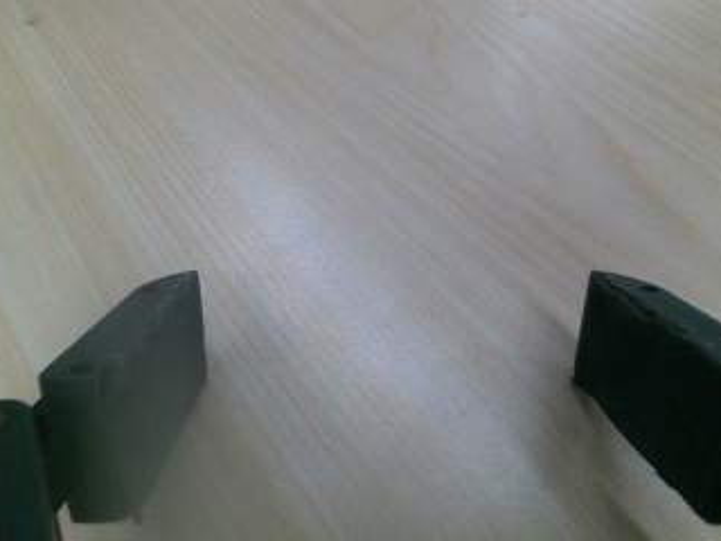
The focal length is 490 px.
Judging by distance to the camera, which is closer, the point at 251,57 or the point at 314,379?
the point at 314,379

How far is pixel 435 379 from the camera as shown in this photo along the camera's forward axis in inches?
4.04

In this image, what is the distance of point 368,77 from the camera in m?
0.15

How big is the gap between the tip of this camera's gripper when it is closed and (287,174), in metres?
0.04

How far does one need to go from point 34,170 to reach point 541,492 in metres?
0.14

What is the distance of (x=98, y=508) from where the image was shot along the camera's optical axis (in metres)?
0.06

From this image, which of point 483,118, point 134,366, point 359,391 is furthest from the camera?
point 483,118

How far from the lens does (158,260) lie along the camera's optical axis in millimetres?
115

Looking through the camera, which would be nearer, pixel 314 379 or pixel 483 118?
pixel 314 379

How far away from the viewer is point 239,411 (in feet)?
0.32

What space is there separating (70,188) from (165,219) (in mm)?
28

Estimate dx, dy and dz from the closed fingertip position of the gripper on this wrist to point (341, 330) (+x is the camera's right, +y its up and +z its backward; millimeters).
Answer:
(-10, -7, 5)

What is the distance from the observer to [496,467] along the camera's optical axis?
0.310 feet

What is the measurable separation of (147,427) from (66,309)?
0.06 m

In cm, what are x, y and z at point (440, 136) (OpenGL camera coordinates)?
(2.2, 3.7, -13.6)

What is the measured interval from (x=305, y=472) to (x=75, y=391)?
52 mm

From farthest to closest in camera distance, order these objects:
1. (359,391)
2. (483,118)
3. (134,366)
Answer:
1. (483,118)
2. (359,391)
3. (134,366)

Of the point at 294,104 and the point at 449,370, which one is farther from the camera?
the point at 294,104

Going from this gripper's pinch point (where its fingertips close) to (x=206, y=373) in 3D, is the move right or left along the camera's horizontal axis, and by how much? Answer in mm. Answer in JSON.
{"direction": "left", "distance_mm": 38}

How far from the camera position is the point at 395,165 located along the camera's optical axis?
13.0 cm

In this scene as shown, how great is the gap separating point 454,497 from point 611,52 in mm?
141

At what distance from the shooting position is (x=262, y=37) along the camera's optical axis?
0.16 metres

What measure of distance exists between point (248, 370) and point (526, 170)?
87 mm

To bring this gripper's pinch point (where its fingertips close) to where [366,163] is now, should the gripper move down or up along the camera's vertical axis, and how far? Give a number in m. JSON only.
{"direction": "up", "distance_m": 0.035}

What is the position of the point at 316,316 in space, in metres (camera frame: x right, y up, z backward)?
(-0.010, -0.010, -0.109)

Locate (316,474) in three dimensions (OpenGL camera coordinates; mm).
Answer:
(-8, -39, -93)

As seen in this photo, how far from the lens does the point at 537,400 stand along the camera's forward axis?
0.331ft
